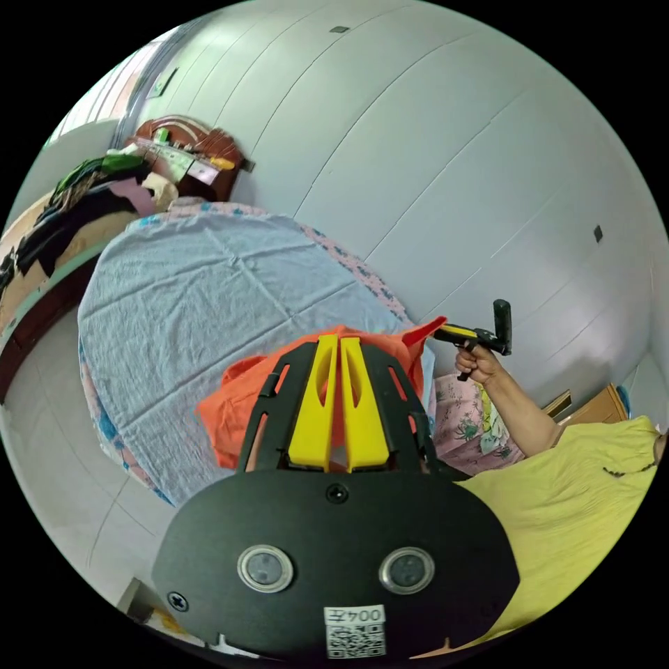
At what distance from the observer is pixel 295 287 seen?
0.789m

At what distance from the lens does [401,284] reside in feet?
4.927

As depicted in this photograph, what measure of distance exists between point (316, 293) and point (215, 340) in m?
0.490

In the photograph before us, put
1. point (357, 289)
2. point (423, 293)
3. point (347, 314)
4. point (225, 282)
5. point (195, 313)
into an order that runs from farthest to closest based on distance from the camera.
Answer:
point (423, 293) → point (357, 289) → point (347, 314) → point (225, 282) → point (195, 313)

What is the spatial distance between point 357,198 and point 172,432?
159.5cm

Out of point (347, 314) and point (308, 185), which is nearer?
point (347, 314)

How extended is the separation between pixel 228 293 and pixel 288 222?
78.5cm

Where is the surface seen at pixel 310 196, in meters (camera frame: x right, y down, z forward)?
(-0.207, -1.106, 1.273)

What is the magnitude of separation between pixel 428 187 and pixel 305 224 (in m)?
0.971

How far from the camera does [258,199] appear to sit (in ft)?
4.478

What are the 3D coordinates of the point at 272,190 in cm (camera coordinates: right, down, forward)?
(-53.1, -123.6, 129.5)

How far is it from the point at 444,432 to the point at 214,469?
1.668 m

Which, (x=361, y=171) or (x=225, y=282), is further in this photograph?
(x=361, y=171)

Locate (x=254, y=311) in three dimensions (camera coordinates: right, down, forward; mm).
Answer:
(-268, -93, 598)

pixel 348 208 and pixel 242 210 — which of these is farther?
pixel 348 208

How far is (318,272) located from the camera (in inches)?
38.22

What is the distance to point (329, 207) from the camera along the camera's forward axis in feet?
4.242

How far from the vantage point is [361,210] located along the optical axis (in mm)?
1253

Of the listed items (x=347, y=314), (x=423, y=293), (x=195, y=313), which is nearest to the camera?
(x=195, y=313)

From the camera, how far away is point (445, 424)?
4.633ft

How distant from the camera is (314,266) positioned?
0.982 m

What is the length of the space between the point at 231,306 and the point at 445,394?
5.759 feet

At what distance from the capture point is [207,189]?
1.173 m
